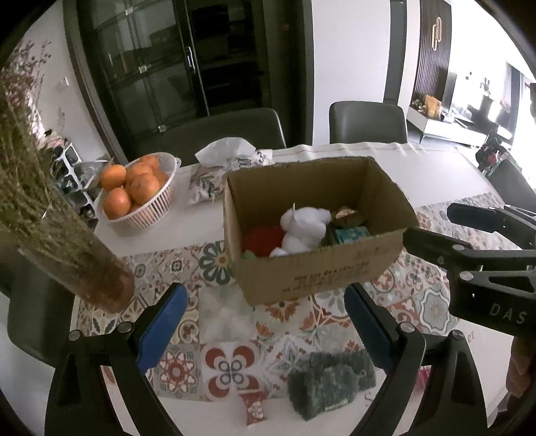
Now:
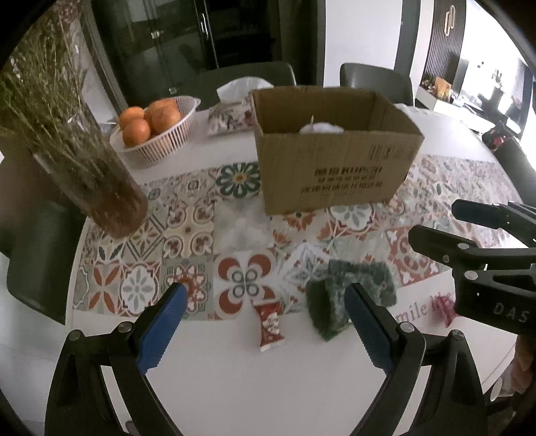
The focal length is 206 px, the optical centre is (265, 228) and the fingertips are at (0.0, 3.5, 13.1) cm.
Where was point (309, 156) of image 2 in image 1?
[286, 270]
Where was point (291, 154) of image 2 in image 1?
[267, 272]
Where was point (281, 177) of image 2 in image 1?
[259, 286]
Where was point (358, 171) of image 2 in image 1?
[343, 270]
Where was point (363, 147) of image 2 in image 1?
[348, 253]
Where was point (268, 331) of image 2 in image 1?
[253, 415]
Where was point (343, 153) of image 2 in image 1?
[324, 262]
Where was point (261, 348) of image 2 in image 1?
[247, 426]
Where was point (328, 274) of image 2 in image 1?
[309, 365]
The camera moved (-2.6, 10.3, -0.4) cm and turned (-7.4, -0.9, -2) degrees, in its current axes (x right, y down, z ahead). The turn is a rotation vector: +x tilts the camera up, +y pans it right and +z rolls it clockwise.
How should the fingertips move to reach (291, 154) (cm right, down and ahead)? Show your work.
In image 1: (267, 272)
Lens distortion: small
With the camera's turn undone = (267, 272) rotated by (7.4, 0.9, 2) degrees = (269, 245)
Parallax in y = 245 − 154 = 91 px
Pixels from centre = 245 − 228 = 17 px
Depth = (focal length × move down − pixels from centre × move ahead) ÷ parallax = (206 × 10.3 − 17 × (-0.4)) ÷ 91 = (2121.8 − (-6.8)) ÷ 91 = 2128.6 ÷ 91 = 23.4 cm
Right of the camera ≈ 3.1 cm
Down from the camera ≈ -8.7 cm
Offset = (right, down, depth) − fingertips = (3.1, -8.7, 23.4) − (0.0, 3.5, 13.1) = (3.1, -12.2, 10.3) cm
Would closing now pinch that exact spot? no
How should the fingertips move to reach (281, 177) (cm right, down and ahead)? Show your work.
In image 1: (259, 286)
Lens distortion: small
With the camera's turn undone = (259, 286) rotated by (7.4, 0.9, 2) degrees = (261, 258)
Parallax in y = 258 − 177 = 81 px
Pixels from centre = 258 − 228 = 30 px
Depth = (focal length × move down − pixels from centre × move ahead) ÷ parallax = (206 × 10.3 − 30 × (-0.4)) ÷ 81 = (2121.8 − (-12)) ÷ 81 = 2133.8 ÷ 81 = 26.3 cm
Right of the camera = (x − centre x) × depth ÷ focal length = (281 − 265) × 26.3 ÷ 206 = 2.0 cm
Down from the camera = (y − centre y) × depth ÷ focal length = (177 − 228) × 26.3 ÷ 206 = -6.5 cm
Offset = (right, down, depth) − fingertips = (2.0, -6.5, 26.3) − (0.0, 3.5, 13.1) = (2.0, -10.0, 13.2) cm
Would closing now pinch that exact spot? no
